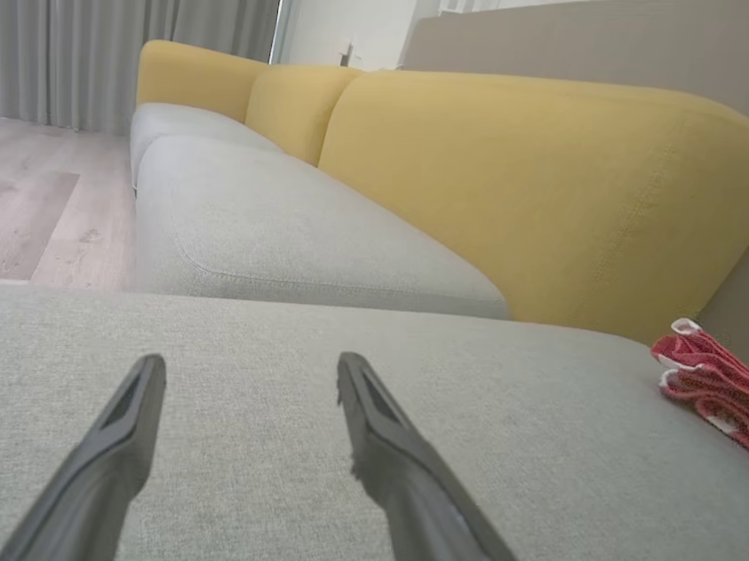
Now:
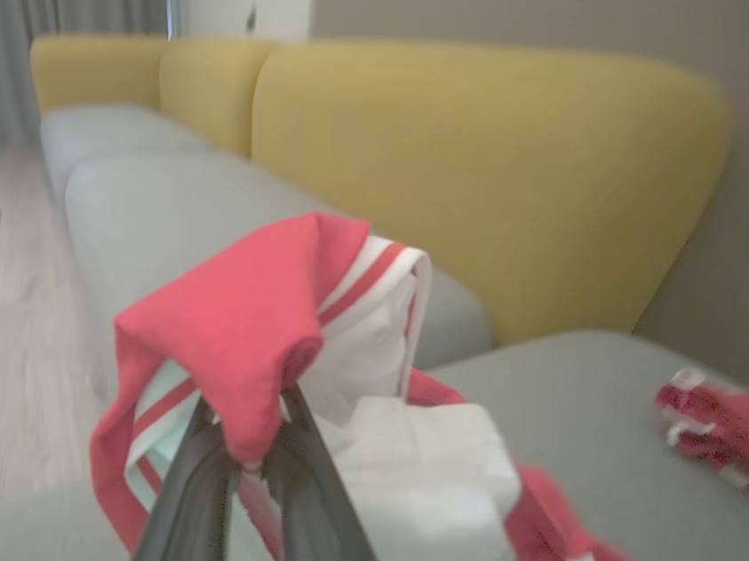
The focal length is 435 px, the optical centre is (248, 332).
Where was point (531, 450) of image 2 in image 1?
[517, 356]
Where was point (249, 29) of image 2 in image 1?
[342, 63]
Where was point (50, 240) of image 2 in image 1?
[115, 206]
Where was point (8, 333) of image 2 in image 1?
[58, 262]
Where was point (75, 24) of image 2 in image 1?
[187, 39]
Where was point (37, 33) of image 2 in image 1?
[152, 38]
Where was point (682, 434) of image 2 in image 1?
[672, 374]
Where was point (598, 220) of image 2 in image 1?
[630, 227]
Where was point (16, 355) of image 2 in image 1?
[60, 279]
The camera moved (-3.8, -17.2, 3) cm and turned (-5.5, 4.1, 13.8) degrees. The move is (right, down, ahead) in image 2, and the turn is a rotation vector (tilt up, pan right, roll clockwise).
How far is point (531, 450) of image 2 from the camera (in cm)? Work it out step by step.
Match in image 1: (517, 356)
Lens distortion: small
With the camera's turn undone = (517, 356) rotated by (5.5, -4.1, -13.8) degrees = (471, 255)
Shift in y = 255 − 450 = -195 px
Pixels from centre = 255 − 332 = -77 px
Depth = (focal length × move down − pixels from centre × move ahead) / shift = (435 × (-17.2) − (-77) × 3) / (-195) = (-7482 − (-231)) / (-195) = -7251 / (-195) = 37.2 cm
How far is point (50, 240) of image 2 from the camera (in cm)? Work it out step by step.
Match in image 1: (115, 206)
Lens distortion: small
With the camera's turn undone = (115, 206) rotated by (5.5, -4.1, -13.8) degrees = (43, 197)
Shift in y = 197 − 240 = -43 px
Pixels from centre = 197 − 332 = -135 px
Depth = (focal length × move down − pixels from centre × move ahead) / shift = (435 × (-17.2) − (-135) × 3) / (-43) = (-7482 − (-405)) / (-43) = -7077 / (-43) = 164.6 cm
